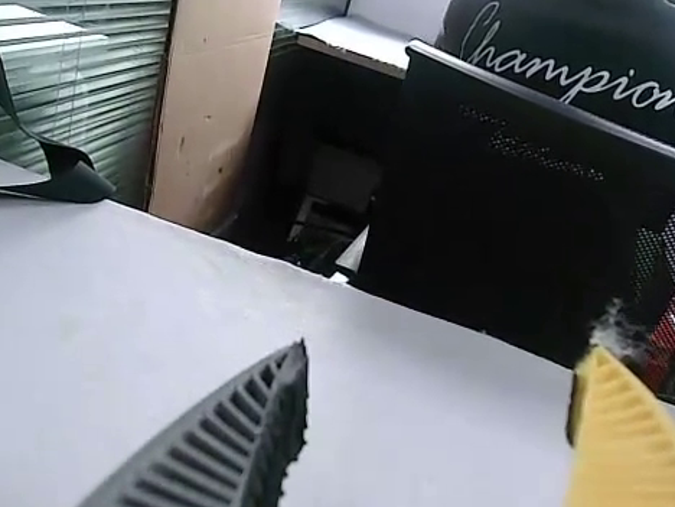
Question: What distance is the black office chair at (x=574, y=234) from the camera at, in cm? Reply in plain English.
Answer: Measured from the camera, the black office chair at (x=574, y=234) is 59.1 centimeters away.

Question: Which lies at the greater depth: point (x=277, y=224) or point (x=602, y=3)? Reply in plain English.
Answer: Comparing point (x=602, y=3) and point (x=277, y=224), the more distant object is point (x=277, y=224).

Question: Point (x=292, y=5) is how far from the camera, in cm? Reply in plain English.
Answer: Point (x=292, y=5) has a depth from the camera of 152.3 centimeters.

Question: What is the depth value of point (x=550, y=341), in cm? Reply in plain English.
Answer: In camera coordinates, point (x=550, y=341) has a depth of 66.0 centimeters.

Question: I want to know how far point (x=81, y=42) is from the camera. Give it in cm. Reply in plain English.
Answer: The camera is separated from point (x=81, y=42) by 83.5 centimeters.

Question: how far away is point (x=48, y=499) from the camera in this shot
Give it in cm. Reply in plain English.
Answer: The depth at point (x=48, y=499) is 30.0 centimeters.

